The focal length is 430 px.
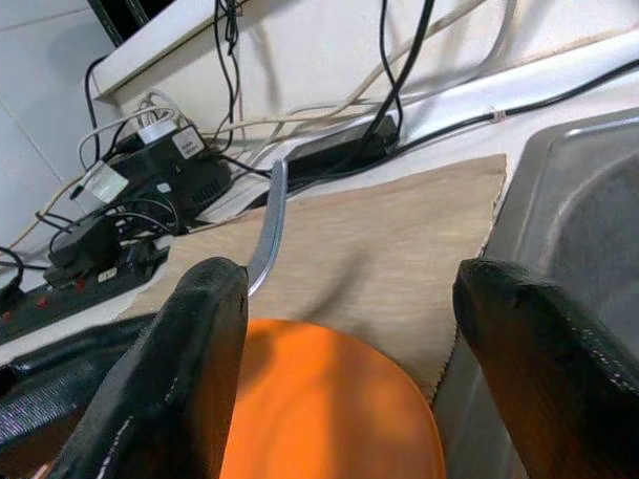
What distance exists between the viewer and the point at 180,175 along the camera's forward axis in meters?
0.57

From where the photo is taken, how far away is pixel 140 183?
1.888ft

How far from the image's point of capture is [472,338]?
9.6cm

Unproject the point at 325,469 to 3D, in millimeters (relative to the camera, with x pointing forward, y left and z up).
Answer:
(151, -2, -83)

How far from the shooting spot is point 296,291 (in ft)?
0.95

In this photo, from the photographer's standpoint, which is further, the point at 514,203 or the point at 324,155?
the point at 324,155

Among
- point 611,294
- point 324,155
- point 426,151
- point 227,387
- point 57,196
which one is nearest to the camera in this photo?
point 227,387

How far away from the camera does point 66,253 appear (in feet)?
1.42

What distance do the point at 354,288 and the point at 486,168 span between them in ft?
0.45

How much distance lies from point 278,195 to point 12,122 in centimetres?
66.5

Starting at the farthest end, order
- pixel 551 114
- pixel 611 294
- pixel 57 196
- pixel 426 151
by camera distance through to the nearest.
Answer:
pixel 57 196 > pixel 426 151 > pixel 551 114 > pixel 611 294

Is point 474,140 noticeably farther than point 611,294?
Yes

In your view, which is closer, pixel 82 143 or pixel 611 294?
pixel 611 294

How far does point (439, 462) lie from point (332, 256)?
190mm

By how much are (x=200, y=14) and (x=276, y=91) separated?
0.394 ft

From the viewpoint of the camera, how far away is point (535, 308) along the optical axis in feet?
0.23

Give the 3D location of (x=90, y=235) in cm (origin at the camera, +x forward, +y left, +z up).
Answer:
(45.3, 24.8, 0.5)

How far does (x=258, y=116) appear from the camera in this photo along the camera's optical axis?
21.81 inches

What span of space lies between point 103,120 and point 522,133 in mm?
667

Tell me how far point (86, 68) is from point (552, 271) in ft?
2.52

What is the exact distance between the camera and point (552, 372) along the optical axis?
66 mm

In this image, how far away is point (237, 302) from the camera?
0.09 m

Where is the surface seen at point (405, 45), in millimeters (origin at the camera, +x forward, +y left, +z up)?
(381, -79, 178)
